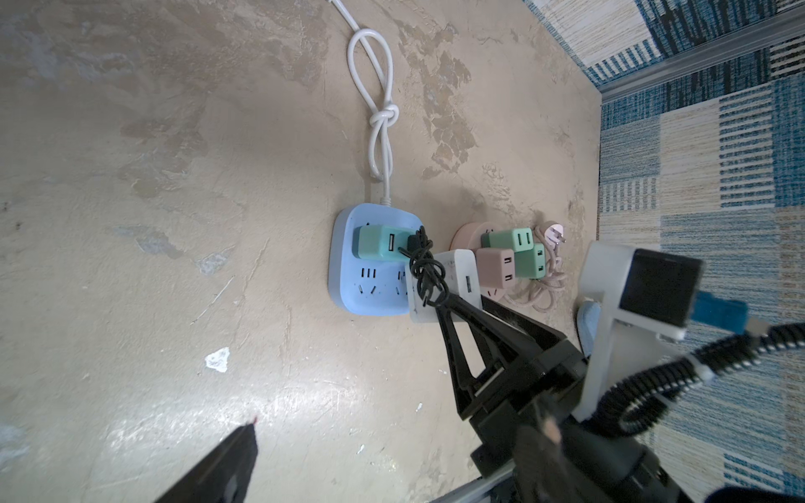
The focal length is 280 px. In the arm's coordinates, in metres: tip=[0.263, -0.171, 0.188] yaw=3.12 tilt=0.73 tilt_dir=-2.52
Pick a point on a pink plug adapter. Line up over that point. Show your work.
Pink plug adapter: at (493, 259)
Spot straight below the gripper: (266, 298)
Error right in the picture ~ 0.253 m
Error up in the picture ~ 0.019 m
Picture right, in the arm's axes = (cos(yaw), sin(yaw)) = (cos(3.12), sin(3.12)) = (-1.000, 0.022)
Picture up, in the arm's axes = (-sin(yaw), cos(yaw)) = (-0.022, -1.000)
Move = error right * picture right + error up * picture up = 0.253 * (-1.000, 0.022) + 0.019 * (-0.022, -1.000) = (-0.253, -0.013) m
Goal = tip + move = (0.263, -0.171) + (-0.253, -0.013) = (0.010, -0.184) m
Length of the move = sqrt((-0.253)**2 + (-0.013)**2) = 0.253 m
Lined up before moving (within 0.02 m)? 0.253 >= 0.02, so no
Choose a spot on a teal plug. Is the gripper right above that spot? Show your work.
Teal plug: at (381, 239)
Spot straight below the gripper: (266, 298)
Error right in the picture ~ 0.085 m
Error up in the picture ~ 0.046 m
Picture right, in the arm's axes = (cos(yaw), sin(yaw)) = (cos(3.12), sin(3.12)) = (-1.000, 0.022)
Picture up, in the arm's axes = (-sin(yaw), cos(yaw)) = (-0.022, -1.000)
Move = error right * picture right + error up * picture up = 0.085 * (-1.000, 0.022) + 0.046 * (-0.022, -1.000) = (-0.086, -0.044) m
Goal = tip + move = (0.263, -0.171) + (-0.086, -0.044) = (0.177, -0.215) m
Length of the move = sqrt((-0.086)**2 + (-0.044)**2) = 0.097 m
Lined up (within 0.02 m)? 0.097 >= 0.02, so no
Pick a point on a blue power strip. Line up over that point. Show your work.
Blue power strip: at (364, 283)
Spot straight below the gripper: (266, 298)
Error right in the picture ~ 0.085 m
Error up in the picture ~ 0.006 m
Picture right, in the arm's axes = (cos(yaw), sin(yaw)) = (cos(3.12), sin(3.12)) = (-1.000, 0.022)
Picture up, in the arm's axes = (-sin(yaw), cos(yaw)) = (-0.022, -1.000)
Move = error right * picture right + error up * picture up = 0.085 * (-1.000, 0.022) + 0.006 * (-0.022, -1.000) = (-0.085, -0.004) m
Goal = tip + move = (0.263, -0.171) + (-0.085, -0.004) = (0.178, -0.175) m
Length of the move = sqrt((-0.085)**2 + (-0.004)**2) = 0.085 m
Lined up before moving (within 0.02 m)? 0.085 >= 0.02, so no
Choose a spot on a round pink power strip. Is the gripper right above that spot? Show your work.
Round pink power strip: at (468, 236)
Spot straight below the gripper: (266, 298)
Error right in the picture ~ 0.245 m
Error up in the picture ~ 0.045 m
Picture right, in the arm's axes = (cos(yaw), sin(yaw)) = (cos(3.12), sin(3.12)) = (-1.000, 0.022)
Picture up, in the arm's axes = (-sin(yaw), cos(yaw)) = (-0.022, -1.000)
Move = error right * picture right + error up * picture up = 0.245 * (-1.000, 0.022) + 0.045 * (-0.022, -1.000) = (-0.246, -0.040) m
Goal = tip + move = (0.263, -0.171) + (-0.246, -0.040) = (0.017, -0.211) m
Length of the move = sqrt((-0.246)**2 + (-0.040)**2) = 0.249 m
Lined up (within 0.02 m)? 0.249 >= 0.02, so no
